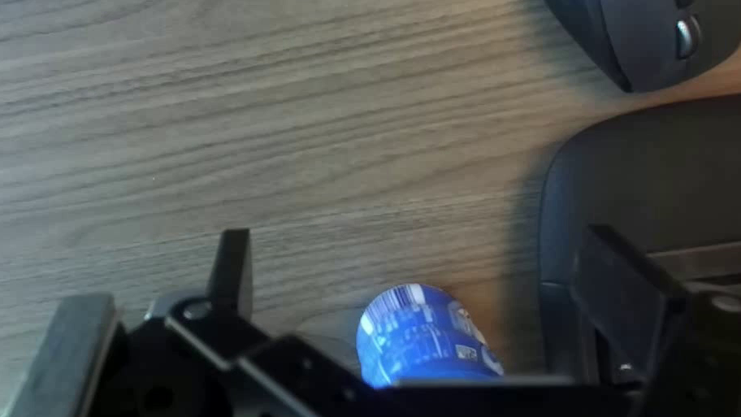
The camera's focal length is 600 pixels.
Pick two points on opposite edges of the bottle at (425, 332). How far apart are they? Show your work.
Physical size ≈ 5.6 cm
Endpoints: (356, 337), (478, 330)
Size in pixels = √((478 − 356)² + (337 − 330)²) = 122 px
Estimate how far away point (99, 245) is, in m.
0.287
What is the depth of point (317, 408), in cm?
8.1
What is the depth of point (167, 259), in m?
0.289
